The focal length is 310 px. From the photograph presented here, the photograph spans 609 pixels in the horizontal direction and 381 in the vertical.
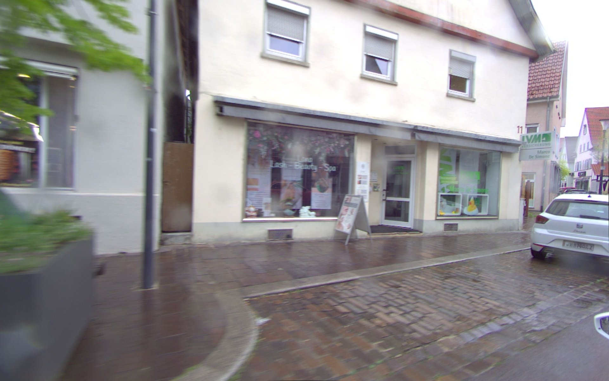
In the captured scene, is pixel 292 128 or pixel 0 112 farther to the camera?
pixel 292 128

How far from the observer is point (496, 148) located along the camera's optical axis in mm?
10401

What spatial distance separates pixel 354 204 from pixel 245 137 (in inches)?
115

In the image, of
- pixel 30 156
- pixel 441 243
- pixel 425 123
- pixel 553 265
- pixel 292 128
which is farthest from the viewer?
pixel 441 243

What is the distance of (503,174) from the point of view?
10495 mm

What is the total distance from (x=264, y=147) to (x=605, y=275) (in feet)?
23.8

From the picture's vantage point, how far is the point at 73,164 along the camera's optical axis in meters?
5.32

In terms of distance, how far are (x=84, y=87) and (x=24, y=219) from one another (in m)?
3.74

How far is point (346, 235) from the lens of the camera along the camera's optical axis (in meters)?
7.90

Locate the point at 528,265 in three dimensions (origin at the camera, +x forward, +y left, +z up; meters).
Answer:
(6.57, -4.67, -1.48)

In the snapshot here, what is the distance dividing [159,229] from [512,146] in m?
10.7

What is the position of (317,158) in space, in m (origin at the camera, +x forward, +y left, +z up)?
(8.38, -0.30, 0.89)

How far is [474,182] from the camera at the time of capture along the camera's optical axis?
10812 mm

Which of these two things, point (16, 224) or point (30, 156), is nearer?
point (16, 224)

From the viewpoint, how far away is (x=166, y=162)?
21.3 feet

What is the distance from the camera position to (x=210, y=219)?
6658 millimetres

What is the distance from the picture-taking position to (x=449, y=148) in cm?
1008

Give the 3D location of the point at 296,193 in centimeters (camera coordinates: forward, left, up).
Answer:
(814, 26, -2)

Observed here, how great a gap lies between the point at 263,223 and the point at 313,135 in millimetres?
2426

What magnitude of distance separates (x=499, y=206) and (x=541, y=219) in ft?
13.9

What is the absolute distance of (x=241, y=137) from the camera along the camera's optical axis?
6.85 meters

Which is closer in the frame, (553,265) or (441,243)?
(553,265)

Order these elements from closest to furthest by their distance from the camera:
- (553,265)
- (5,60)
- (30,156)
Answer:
(5,60) → (30,156) → (553,265)
